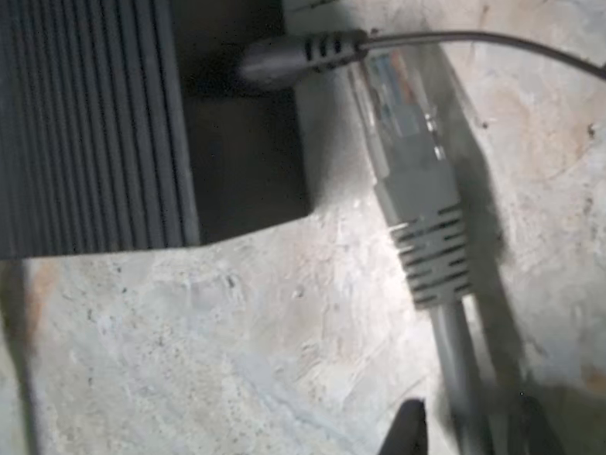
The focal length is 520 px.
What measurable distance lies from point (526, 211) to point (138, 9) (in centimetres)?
7.3

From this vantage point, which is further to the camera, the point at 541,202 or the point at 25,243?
the point at 25,243

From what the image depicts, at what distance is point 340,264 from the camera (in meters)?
0.11

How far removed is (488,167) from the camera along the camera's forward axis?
90 mm

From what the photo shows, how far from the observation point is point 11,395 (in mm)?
189

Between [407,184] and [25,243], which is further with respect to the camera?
[25,243]

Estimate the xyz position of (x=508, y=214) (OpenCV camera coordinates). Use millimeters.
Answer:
(37, -1, 90)

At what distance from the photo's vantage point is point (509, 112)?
8.6cm

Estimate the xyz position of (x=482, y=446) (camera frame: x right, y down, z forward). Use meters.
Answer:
(0.032, 0.037, 0.096)

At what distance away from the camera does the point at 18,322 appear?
0.596 ft

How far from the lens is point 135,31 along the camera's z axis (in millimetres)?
96

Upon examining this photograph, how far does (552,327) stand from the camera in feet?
0.29

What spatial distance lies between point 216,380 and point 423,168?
3.00 inches

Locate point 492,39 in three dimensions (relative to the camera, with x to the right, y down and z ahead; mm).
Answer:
(32, -30, 83)

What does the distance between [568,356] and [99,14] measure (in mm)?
99

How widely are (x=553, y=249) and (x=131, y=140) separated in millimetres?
75

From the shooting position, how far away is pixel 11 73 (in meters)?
0.12

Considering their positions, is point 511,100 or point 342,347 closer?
point 511,100

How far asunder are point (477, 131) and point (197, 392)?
0.09m

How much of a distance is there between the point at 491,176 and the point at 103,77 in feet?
0.23

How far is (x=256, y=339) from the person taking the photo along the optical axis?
13.1 centimetres
